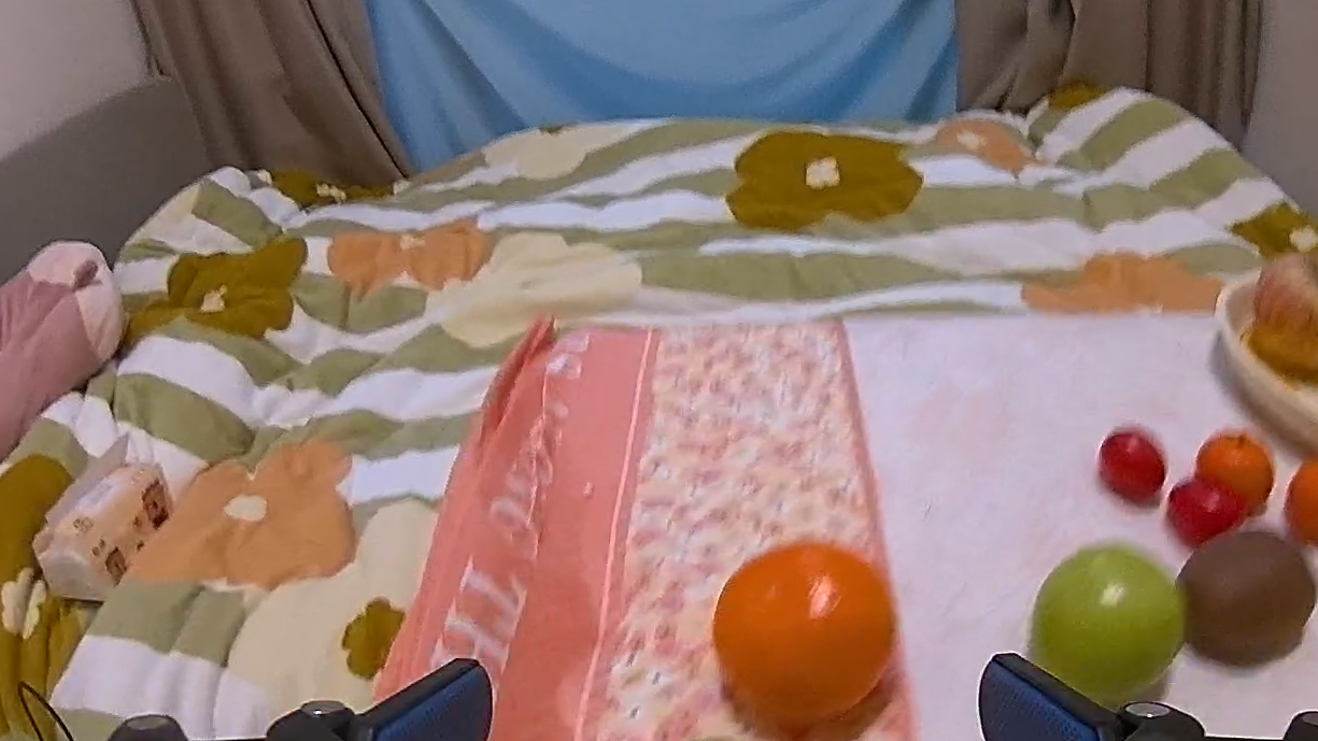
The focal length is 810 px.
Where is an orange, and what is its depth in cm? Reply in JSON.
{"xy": [807, 613], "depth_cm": 25.1}
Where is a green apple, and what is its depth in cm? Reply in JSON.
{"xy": [1106, 618], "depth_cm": 23.8}
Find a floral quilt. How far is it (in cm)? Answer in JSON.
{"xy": [317, 341], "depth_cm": 89.3}
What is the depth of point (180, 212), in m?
0.987
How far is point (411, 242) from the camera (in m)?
1.002
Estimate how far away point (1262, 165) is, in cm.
127.9
